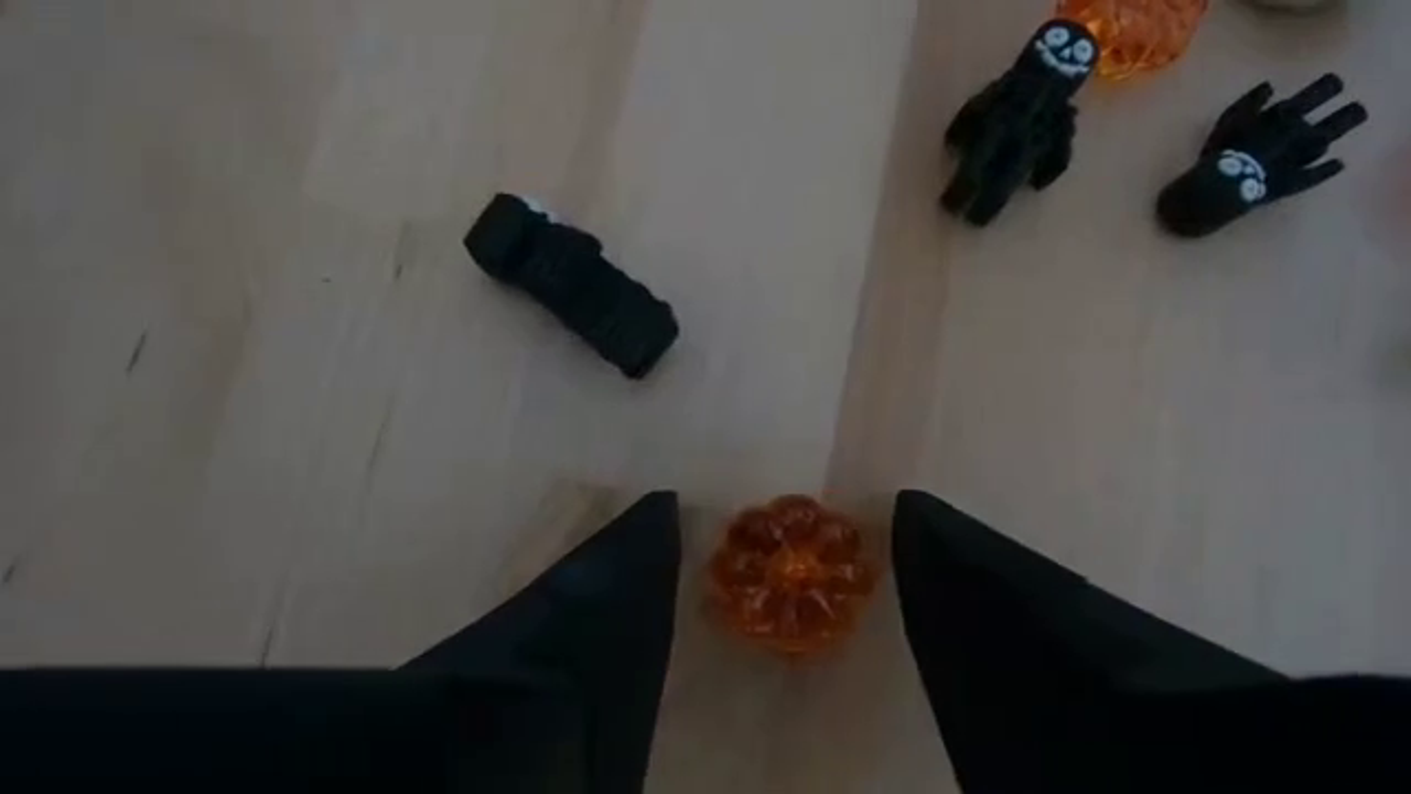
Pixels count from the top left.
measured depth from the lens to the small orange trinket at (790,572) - 103 millimetres
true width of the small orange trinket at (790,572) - 22 millimetres
